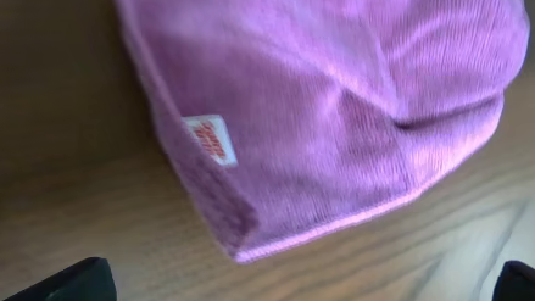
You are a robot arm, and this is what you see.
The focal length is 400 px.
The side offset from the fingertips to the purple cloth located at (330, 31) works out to 16 mm right.
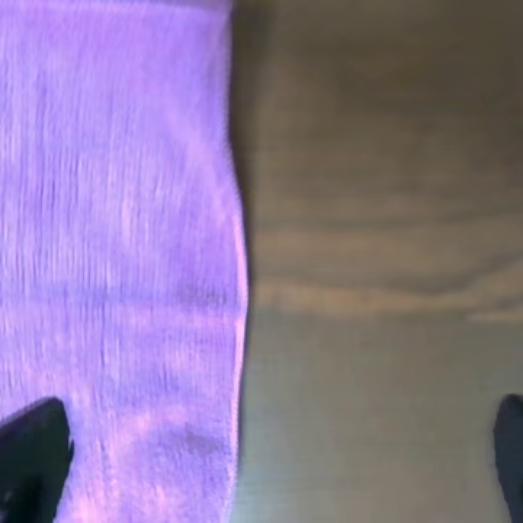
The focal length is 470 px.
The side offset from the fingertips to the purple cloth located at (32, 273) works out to 117 mm left.
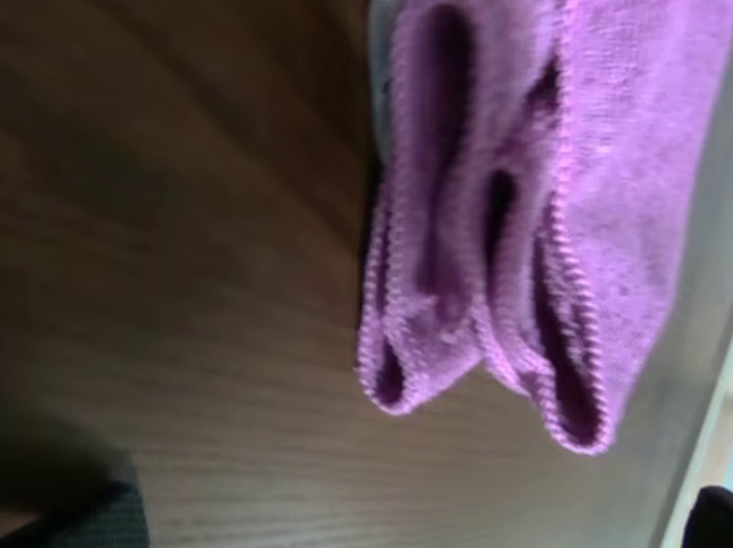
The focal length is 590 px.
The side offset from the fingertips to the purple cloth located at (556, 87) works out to 28 mm right.
